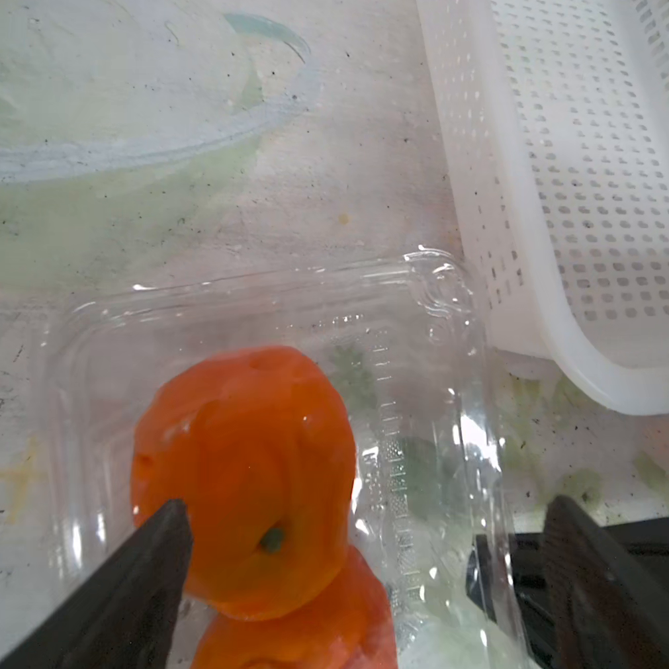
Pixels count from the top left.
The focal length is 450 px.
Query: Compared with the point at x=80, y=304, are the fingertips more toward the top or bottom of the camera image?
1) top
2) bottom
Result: 2)
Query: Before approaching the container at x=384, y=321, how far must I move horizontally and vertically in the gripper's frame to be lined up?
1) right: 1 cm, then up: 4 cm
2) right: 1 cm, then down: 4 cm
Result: 2)
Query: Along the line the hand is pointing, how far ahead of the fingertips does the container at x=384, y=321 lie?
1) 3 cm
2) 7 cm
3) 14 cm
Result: 3)
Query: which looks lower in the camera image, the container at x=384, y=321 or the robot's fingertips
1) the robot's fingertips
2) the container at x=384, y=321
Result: 1)
